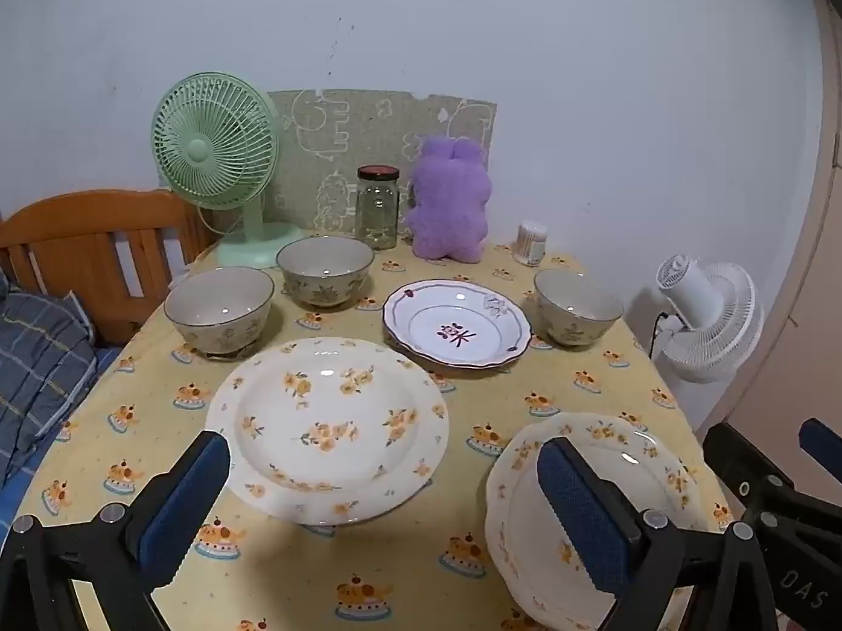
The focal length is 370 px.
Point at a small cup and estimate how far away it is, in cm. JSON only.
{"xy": [342, 259], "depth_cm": 50.2}
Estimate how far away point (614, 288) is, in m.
0.74
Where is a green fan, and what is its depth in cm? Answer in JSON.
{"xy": [215, 126], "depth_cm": 39.6}
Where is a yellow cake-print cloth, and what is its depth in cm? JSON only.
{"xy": [396, 602], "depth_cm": 19.8}
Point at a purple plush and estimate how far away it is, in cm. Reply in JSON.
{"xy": [449, 180], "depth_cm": 56.2}
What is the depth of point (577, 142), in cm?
57.1
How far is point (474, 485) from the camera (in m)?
0.28
